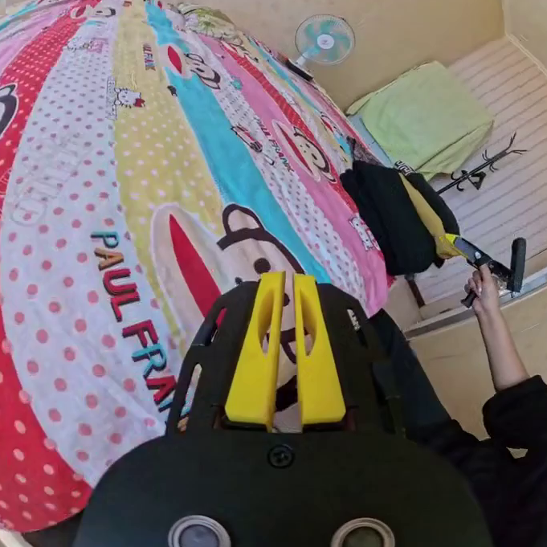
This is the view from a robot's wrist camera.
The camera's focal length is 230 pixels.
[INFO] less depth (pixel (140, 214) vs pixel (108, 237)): pixel (108, 237)
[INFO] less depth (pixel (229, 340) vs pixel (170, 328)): pixel (229, 340)
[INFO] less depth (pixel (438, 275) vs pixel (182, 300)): pixel (182, 300)
